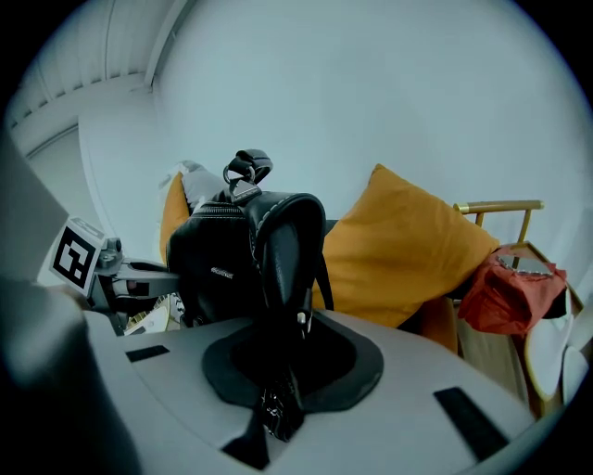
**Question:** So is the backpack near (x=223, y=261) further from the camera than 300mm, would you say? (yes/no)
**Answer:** no

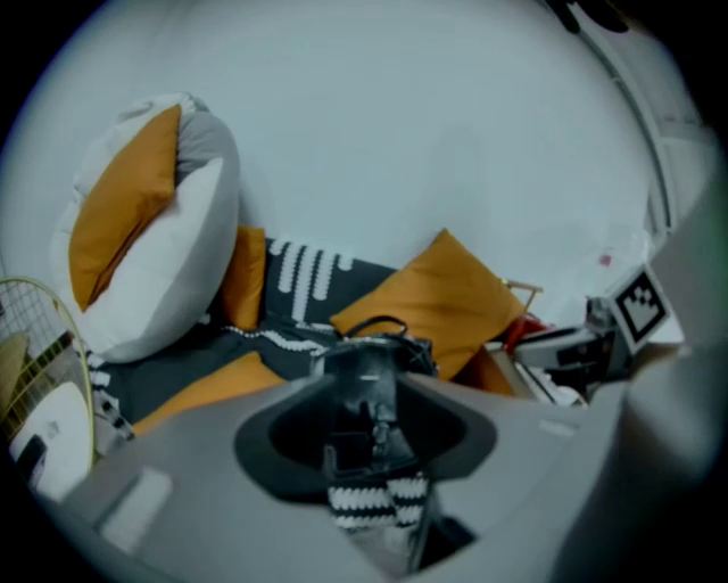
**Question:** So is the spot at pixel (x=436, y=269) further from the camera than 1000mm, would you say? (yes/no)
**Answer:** no

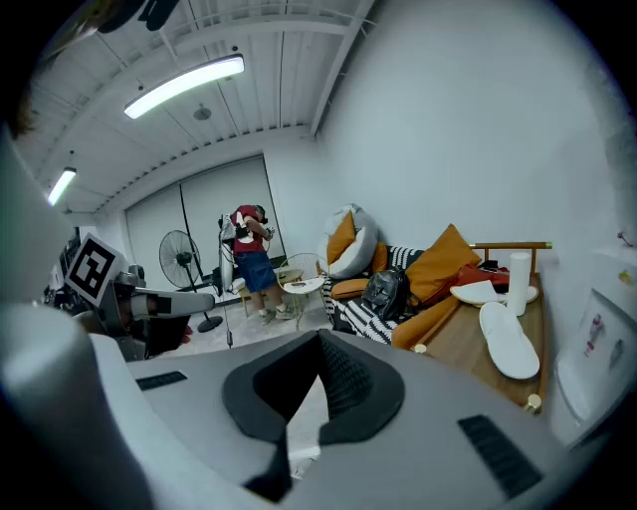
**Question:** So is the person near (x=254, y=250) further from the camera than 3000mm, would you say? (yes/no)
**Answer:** no

